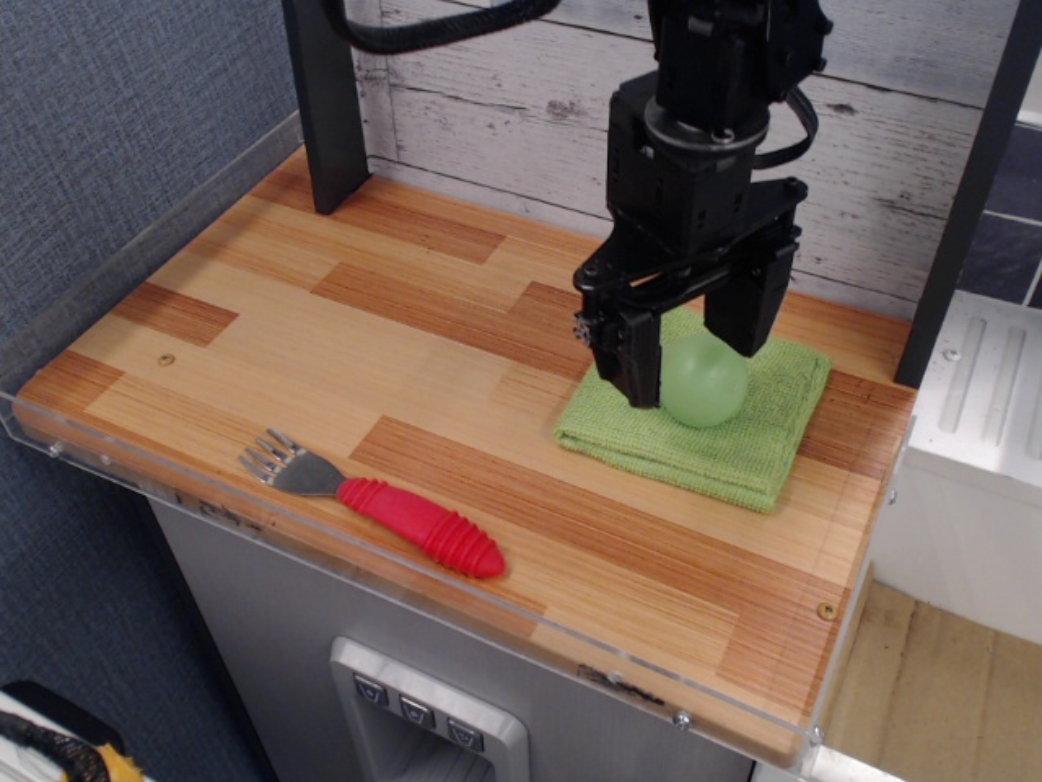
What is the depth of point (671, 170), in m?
0.325
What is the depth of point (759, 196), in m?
0.364
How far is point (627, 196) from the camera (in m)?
0.353
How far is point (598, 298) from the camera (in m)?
0.337
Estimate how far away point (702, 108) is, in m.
0.307
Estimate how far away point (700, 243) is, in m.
0.338
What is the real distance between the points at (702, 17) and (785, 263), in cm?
11.0
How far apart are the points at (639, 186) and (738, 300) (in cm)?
7.2
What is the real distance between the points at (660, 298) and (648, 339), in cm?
1.7
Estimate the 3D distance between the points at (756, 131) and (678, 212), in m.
0.037
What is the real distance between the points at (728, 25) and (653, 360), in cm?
11.9
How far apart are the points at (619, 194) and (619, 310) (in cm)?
4.6
